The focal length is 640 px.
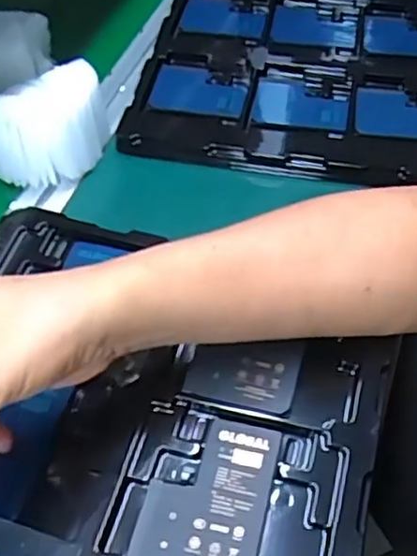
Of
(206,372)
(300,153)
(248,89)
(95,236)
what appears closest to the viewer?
(206,372)

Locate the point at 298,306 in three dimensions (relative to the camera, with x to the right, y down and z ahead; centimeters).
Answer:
(5.1, 1.6, 35.7)

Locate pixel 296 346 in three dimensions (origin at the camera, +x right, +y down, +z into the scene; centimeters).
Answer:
(5.5, 4.3, 39.3)

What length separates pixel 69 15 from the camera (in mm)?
1191

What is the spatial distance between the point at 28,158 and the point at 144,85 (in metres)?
0.14

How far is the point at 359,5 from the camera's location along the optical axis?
0.68 metres

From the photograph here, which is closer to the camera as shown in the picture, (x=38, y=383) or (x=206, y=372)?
(x=38, y=383)

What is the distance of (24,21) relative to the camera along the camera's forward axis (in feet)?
2.04

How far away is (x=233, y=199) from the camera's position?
1.977 ft

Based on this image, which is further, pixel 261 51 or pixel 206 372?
pixel 261 51

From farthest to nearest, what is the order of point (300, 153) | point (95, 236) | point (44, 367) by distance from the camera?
point (300, 153)
point (95, 236)
point (44, 367)

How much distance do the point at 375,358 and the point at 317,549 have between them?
0.392 ft

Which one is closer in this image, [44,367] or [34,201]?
[44,367]

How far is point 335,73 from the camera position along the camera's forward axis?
24.29 inches

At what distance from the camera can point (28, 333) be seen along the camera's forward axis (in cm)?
29.3

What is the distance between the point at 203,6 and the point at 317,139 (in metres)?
0.25

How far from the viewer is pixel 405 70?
61.8cm

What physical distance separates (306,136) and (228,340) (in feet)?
0.93

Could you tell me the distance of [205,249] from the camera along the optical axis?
33.8 centimetres

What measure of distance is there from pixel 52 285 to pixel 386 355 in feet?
0.69

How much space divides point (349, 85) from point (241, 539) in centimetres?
43.8

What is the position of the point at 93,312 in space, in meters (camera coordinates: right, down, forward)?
(-0.052, 0.015, 0.302)

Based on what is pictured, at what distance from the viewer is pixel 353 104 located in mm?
598
